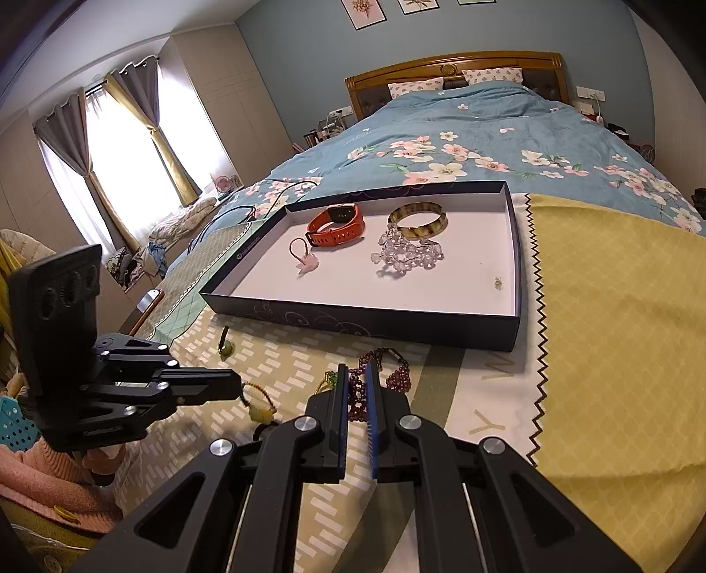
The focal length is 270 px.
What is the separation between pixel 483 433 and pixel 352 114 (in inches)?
106.31

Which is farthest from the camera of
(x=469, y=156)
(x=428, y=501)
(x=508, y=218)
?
(x=469, y=156)

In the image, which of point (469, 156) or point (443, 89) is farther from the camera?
point (443, 89)

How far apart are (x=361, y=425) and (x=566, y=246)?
22.0 cm

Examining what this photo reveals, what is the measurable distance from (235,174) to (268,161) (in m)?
0.420

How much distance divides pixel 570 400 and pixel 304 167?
50.03 inches

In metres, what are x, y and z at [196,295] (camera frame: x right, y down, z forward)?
(-0.226, -0.014, 0.341)

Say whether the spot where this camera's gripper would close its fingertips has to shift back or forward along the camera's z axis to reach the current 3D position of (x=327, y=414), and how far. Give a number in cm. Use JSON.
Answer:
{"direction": "back", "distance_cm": 4.3}

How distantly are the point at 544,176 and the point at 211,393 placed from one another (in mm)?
662

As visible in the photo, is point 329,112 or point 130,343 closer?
point 130,343

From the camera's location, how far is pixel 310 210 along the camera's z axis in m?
0.360

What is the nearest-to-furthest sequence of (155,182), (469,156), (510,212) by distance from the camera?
(510,212) < (469,156) < (155,182)

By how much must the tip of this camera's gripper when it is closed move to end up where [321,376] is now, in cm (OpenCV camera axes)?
(-2.4, 1.2, 5.0)

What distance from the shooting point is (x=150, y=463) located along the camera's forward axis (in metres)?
0.158

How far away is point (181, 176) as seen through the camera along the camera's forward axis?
1.965 m

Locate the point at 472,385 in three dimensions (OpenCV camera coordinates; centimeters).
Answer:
(6.7, 4.5, 13.8)

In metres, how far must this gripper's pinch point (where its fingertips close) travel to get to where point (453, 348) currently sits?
0.068

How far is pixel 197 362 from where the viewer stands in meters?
0.232

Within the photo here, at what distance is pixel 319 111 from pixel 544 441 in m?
2.935

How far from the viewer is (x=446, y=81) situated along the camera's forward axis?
1.404 m

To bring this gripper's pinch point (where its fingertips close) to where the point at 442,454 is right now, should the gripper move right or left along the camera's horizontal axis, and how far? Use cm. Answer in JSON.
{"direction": "right", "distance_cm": 2.3}

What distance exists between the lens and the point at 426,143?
0.676m

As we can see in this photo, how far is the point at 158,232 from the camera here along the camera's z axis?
1.779m

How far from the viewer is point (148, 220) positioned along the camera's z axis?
74.12 inches

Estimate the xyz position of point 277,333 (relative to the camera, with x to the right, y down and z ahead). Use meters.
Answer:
(-0.066, 0.024, 0.226)

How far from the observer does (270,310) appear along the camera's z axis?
218 millimetres

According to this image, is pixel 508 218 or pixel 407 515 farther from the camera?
pixel 508 218
